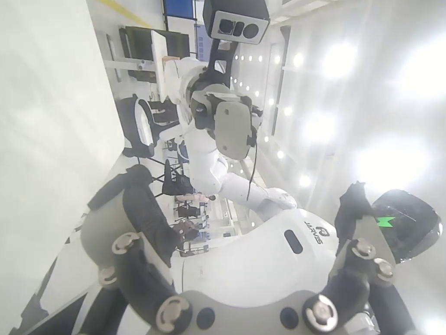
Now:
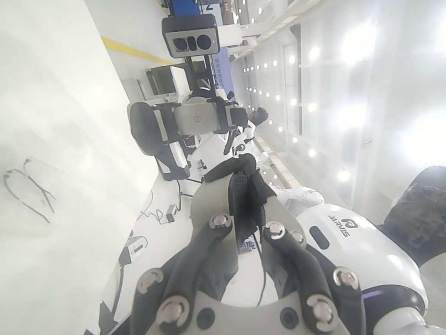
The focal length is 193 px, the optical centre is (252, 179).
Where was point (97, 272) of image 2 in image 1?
[37, 257]
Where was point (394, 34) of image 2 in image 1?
[370, 61]
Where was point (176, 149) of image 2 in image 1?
[143, 124]
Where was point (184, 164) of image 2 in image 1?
[149, 142]
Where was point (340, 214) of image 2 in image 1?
[313, 221]
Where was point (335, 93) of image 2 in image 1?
[311, 102]
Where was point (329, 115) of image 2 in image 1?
[302, 122]
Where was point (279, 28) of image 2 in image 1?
[270, 25]
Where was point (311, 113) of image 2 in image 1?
[286, 116]
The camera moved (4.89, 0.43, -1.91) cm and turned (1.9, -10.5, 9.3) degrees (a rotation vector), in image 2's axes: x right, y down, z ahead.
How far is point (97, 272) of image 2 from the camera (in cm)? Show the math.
Match in image 1: (37, 257)
Lens distortion: small
With the camera's turn undone = (37, 257) rotated by (-1.9, 10.5, -9.3) degrees = (114, 278)
Shift in x = 114 - 97 = 17 px
Pixels from centre = 114 - 252 = -138 px
Depth = (focal length * move right - pixels from centre * move ahead) / shift = (193 * 4.89 - (-138) * (-1.91)) / 17 = (943.77 - 263.58) / 17 = 680.19 / 17 = 40.0 cm
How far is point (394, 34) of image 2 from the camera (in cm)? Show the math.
Match in image 1: (370, 61)
Lens distortion: small
With the camera's turn undone = (370, 61) rotated by (-1.9, 10.5, -9.3) degrees = (398, 33)
Shift in x = 398 - 394 = 4 px, too small to triangulate
Depth: about 360.3 cm
